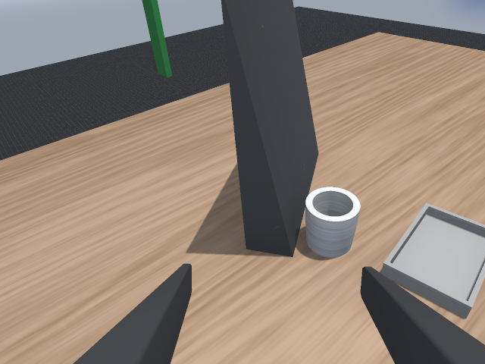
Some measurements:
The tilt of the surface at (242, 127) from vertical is 0°.
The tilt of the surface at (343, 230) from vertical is 2°.
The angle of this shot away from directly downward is 54°.
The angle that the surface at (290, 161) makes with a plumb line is 11°.
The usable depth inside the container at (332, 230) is 1.4 inches.
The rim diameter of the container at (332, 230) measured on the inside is 1.2 inches.
